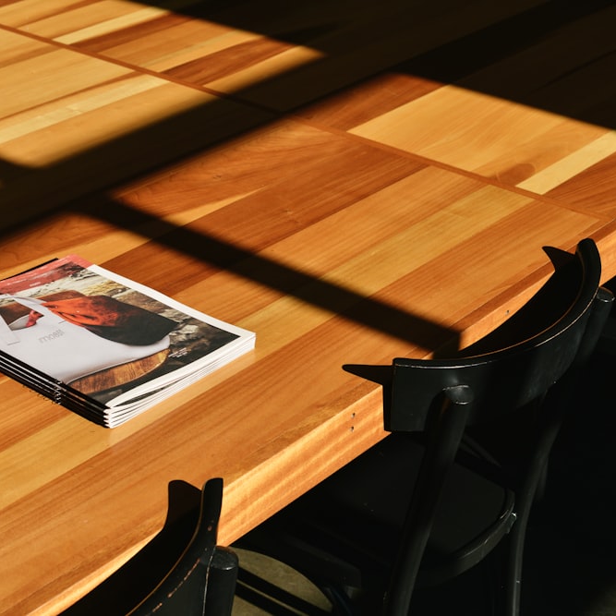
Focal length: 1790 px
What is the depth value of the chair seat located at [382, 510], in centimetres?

211.8 centimetres

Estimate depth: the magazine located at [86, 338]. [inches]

74.4 inches

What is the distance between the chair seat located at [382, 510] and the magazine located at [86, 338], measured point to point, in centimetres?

45.7 centimetres

